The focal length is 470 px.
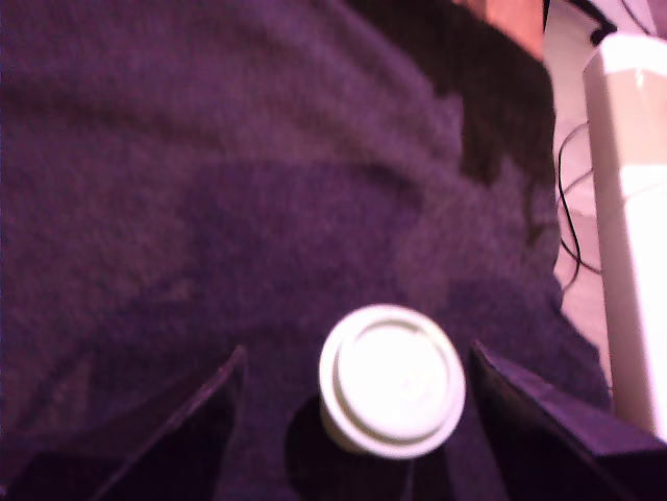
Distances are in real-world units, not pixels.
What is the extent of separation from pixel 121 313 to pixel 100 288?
0.035 ft

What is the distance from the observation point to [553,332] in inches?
6.80

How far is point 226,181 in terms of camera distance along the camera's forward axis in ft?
0.578

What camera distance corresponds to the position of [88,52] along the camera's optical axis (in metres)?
0.182

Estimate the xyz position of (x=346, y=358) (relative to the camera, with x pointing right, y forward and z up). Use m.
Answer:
(0.002, 0.110, -0.024)

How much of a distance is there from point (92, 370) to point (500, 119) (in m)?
0.204

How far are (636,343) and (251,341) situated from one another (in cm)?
15.0

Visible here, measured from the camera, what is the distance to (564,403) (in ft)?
0.266

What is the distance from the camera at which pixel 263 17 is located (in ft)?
0.686

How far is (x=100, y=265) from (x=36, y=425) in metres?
0.049

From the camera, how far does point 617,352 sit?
7.58 inches

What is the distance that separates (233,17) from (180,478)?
7.45 inches

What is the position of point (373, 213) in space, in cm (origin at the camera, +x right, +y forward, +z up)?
(1.5, 18.6, 1.6)

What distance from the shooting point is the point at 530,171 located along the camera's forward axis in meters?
0.222

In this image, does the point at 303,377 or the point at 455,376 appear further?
the point at 303,377

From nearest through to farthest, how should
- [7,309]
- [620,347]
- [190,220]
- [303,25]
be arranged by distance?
[7,309] < [190,220] < [620,347] < [303,25]

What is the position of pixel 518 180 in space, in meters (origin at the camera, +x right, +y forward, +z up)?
(0.084, 0.217, 0.034)

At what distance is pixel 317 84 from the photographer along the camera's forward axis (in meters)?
0.206

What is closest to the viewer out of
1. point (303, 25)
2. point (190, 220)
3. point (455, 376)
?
point (455, 376)

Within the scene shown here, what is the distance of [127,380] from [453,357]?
0.091 meters

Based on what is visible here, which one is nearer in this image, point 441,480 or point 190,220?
point 441,480

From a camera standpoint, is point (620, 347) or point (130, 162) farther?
point (620, 347)

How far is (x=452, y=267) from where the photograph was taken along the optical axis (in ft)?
0.593
